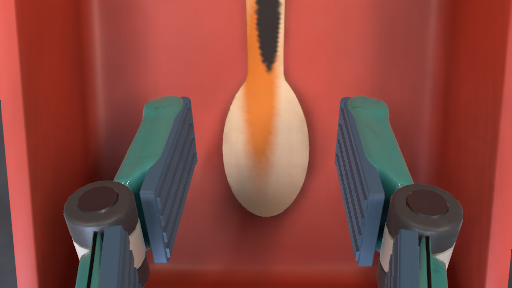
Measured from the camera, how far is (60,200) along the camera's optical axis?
0.490 feet

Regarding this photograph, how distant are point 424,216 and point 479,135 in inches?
2.01

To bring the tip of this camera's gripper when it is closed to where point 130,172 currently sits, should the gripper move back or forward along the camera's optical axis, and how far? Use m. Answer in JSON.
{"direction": "back", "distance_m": 0.025}

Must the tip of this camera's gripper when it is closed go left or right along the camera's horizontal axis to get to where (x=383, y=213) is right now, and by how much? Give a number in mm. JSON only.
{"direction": "right", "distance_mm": 28}

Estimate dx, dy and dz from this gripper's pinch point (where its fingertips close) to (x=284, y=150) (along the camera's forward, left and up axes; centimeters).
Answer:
(3.4, -0.8, 0.1)

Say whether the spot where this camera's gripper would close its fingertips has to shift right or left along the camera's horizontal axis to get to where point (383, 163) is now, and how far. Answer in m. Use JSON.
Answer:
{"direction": "right", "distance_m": 0.028}

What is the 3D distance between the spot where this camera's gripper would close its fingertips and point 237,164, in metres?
0.037

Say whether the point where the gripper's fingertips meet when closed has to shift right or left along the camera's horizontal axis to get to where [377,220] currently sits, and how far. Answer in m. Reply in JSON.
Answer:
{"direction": "right", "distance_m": 0.025}

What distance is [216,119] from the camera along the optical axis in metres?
0.172

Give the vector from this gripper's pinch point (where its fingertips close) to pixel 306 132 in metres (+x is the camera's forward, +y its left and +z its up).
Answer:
(0.031, -0.015, 0.008)

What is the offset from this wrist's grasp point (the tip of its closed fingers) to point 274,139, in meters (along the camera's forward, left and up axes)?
(0.034, -0.004, 0.005)

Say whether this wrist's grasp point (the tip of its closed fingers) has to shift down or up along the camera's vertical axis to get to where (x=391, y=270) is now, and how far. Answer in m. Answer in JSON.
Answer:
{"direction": "down", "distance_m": 0.022}

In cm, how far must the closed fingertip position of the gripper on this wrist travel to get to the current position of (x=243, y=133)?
3.5

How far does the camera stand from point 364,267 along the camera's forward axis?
17.9 centimetres

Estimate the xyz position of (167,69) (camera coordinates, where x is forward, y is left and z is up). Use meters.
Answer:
(0.170, 0.032, 0.027)

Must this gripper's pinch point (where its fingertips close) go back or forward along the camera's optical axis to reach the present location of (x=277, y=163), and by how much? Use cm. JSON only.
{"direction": "forward", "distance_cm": 3.6}

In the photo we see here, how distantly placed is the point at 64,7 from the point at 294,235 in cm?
11.2

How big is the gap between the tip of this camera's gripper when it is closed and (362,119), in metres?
0.029

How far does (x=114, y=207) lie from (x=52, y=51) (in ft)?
0.221

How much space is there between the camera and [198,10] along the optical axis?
0.166 meters
